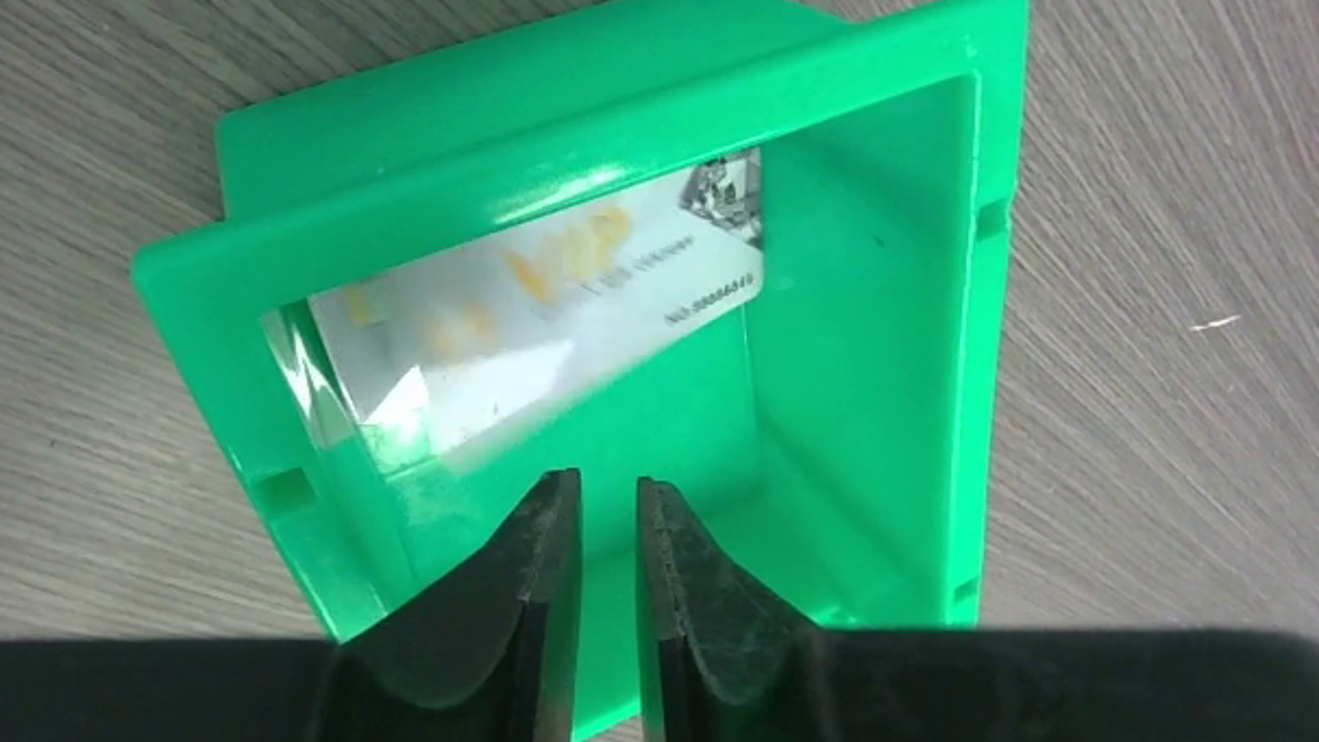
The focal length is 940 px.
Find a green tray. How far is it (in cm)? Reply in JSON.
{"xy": [808, 414], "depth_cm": 22.2}
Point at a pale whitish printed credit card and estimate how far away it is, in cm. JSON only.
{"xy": [488, 329], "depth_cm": 18.7}
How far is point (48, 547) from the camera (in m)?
0.195
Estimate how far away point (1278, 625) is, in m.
0.501
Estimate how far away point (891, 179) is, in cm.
15.6
